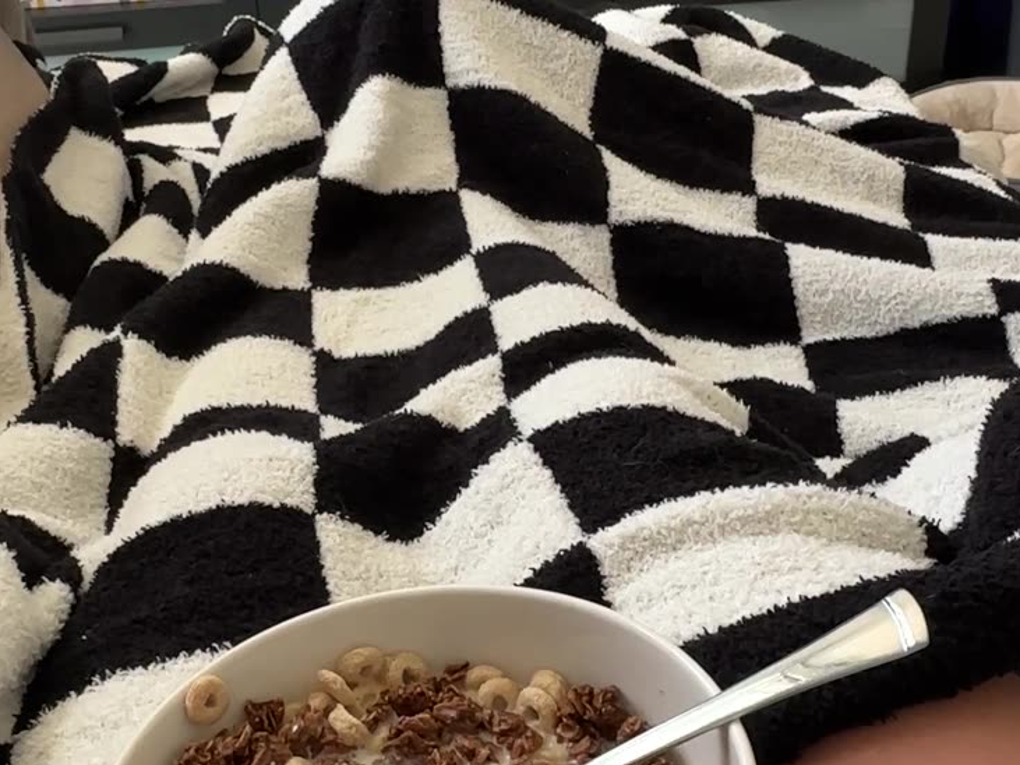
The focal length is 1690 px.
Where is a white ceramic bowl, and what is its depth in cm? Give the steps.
Pixel: (456, 641)
Endpoints: (151, 716), (751, 754)
Apparent size = sqrt((751 - 151)^2 + (754 - 716)^2) = 601 px
Physical size: about 14.7 cm
Depth = focal length * physical size / apparent size = 1690 * 14.7 / 601 = 41.3 cm
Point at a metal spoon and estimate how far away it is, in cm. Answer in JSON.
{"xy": [770, 687], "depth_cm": 38.5}
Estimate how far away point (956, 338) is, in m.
0.575
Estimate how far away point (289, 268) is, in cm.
60.7
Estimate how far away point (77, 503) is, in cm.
52.0
